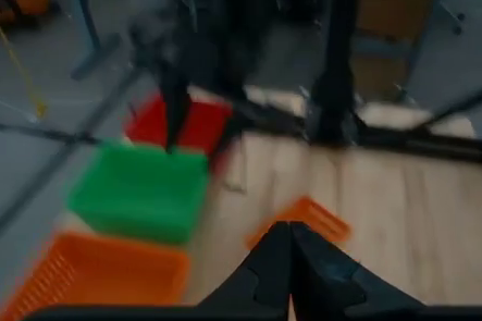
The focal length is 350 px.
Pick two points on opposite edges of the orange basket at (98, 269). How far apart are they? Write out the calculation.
Actual span ≈ 16.7 cm
Opposite edges: (20, 287), (185, 255)
Apparent span = sqrt((185 - 20)^2 + (287 - 255)^2) = 168 px
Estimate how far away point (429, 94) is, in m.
2.597
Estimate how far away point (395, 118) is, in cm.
91.4
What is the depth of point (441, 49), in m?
3.110
